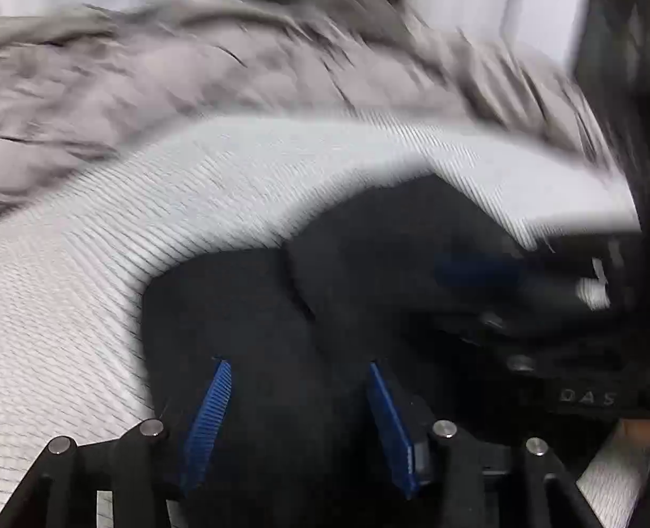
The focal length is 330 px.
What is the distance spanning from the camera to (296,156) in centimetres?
37.5

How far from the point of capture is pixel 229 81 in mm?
458

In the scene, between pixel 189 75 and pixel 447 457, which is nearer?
pixel 447 457

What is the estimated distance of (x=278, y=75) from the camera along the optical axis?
1.584 feet

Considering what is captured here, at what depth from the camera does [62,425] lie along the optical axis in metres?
0.119

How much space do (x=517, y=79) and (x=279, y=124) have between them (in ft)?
1.701

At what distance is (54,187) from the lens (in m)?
0.286

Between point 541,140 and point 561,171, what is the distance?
0.084 metres

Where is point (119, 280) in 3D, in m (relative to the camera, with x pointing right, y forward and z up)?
(-0.152, 0.207, -0.010)

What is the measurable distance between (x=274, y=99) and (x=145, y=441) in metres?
0.525

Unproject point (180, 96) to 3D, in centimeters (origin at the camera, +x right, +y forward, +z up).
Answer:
(-20.8, 40.8, 25.6)

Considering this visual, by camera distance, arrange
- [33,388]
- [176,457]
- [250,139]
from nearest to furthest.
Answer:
1. [176,457]
2. [33,388]
3. [250,139]

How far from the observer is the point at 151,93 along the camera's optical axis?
0.371 m

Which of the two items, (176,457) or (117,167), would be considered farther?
(117,167)

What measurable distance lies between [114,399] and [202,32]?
1.844 ft

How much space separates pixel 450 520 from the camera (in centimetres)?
4.4

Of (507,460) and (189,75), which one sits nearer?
(507,460)

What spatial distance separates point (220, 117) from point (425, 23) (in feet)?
1.644

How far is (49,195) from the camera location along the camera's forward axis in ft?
0.907

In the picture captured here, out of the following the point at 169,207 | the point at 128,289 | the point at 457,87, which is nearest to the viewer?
the point at 128,289

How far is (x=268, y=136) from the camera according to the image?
41.0 centimetres

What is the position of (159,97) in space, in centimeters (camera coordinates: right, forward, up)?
(-22.9, 38.1, 24.6)

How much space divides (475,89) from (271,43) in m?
0.404
